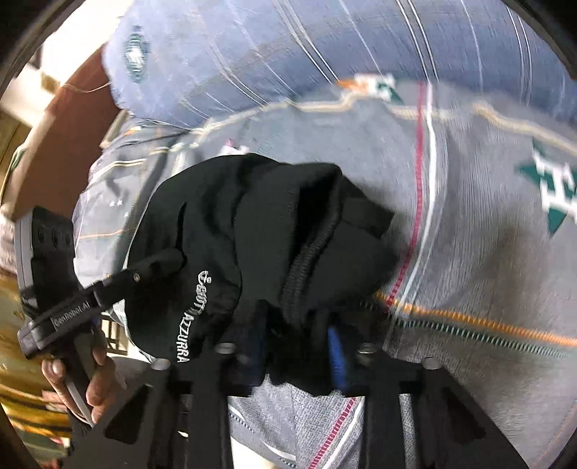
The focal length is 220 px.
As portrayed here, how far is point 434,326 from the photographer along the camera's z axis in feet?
0.366

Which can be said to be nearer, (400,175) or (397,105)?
(400,175)

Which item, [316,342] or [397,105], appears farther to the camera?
[397,105]

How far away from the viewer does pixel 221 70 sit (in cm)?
29.0

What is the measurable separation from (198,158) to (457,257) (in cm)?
38.9

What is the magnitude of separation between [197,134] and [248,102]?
149mm

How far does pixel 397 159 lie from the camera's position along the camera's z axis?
0.160 meters

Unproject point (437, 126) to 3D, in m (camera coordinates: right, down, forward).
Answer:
(0.135, -0.114, 0.152)

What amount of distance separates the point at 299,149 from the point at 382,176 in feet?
0.331

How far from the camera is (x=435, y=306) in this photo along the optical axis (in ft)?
0.378

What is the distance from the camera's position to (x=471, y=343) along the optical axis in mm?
95

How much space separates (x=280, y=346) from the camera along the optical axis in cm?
10.0

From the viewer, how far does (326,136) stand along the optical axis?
0.692 feet

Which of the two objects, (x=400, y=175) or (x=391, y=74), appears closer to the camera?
(x=400, y=175)

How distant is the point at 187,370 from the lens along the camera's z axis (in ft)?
0.204

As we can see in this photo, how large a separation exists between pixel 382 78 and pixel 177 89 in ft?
1.374

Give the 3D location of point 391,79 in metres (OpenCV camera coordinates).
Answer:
(0.134, -0.230, 0.216)
